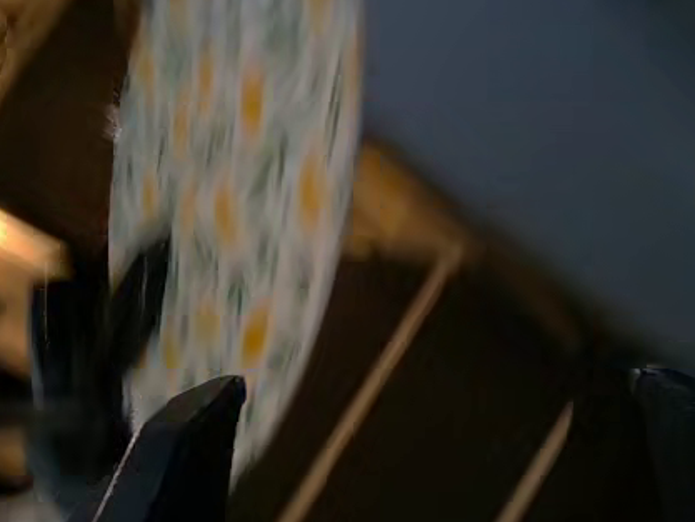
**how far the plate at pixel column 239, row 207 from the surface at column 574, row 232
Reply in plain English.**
177 mm or so.

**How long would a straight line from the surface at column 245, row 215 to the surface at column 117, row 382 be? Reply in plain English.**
Just about 115 mm.

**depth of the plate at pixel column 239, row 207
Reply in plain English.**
I'd estimate 224 mm.

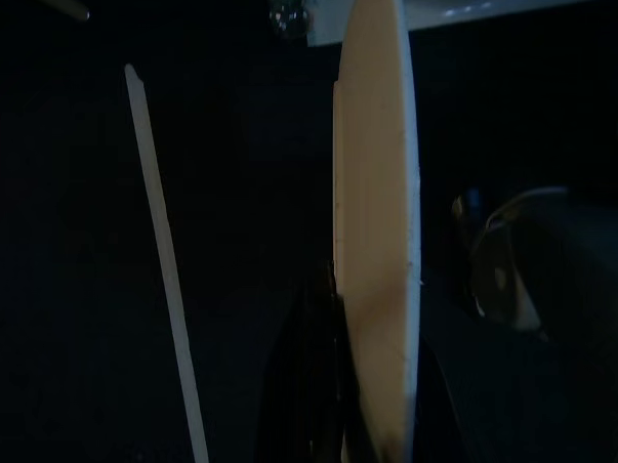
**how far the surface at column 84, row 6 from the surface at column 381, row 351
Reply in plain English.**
883 mm or so.

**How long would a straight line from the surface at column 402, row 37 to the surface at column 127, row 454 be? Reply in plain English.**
Just about 1049 mm.

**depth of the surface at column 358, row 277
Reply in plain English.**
I'd estimate 77 mm.

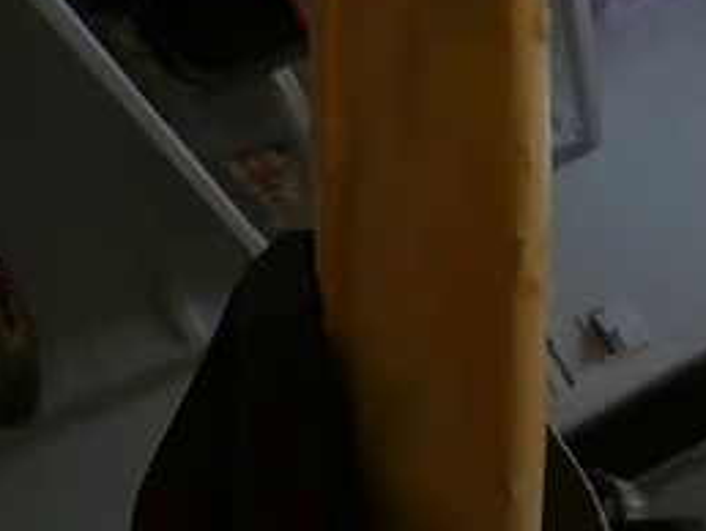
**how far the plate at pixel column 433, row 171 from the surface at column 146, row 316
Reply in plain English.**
599 mm or so.

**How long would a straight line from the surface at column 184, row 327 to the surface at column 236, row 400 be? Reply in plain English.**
Just about 568 mm.

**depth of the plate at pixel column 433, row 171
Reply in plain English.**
I'd estimate 63 mm.

